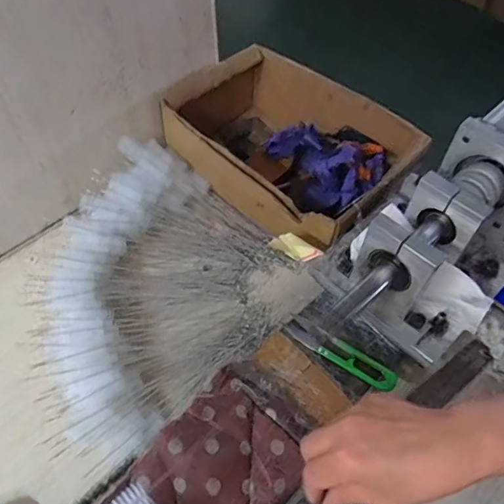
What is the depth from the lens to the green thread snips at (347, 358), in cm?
44.3
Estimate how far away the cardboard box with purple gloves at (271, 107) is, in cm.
58.6
